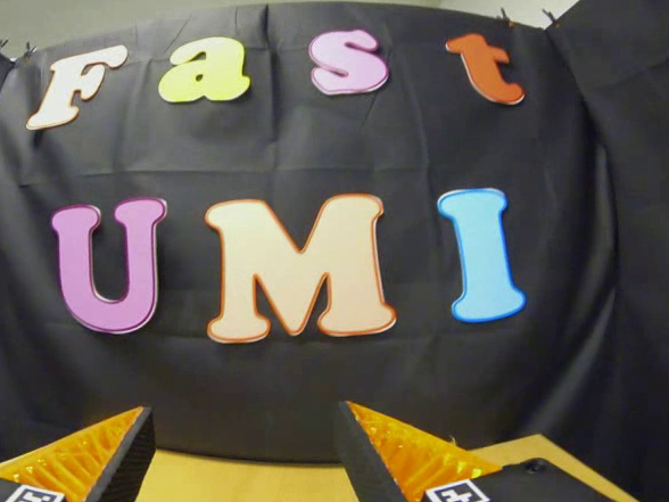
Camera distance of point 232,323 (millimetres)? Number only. 664
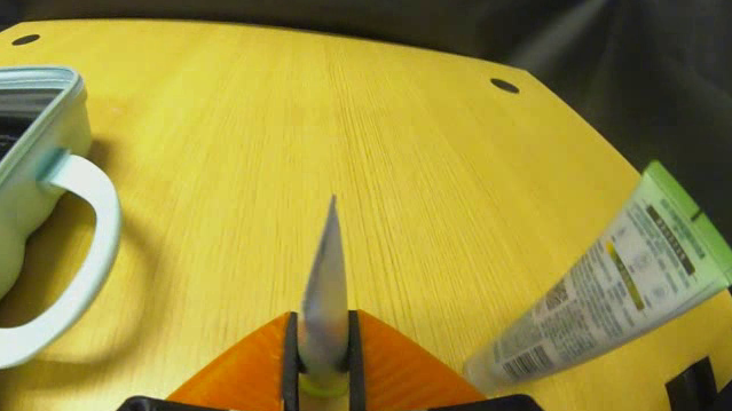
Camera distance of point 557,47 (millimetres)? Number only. 635
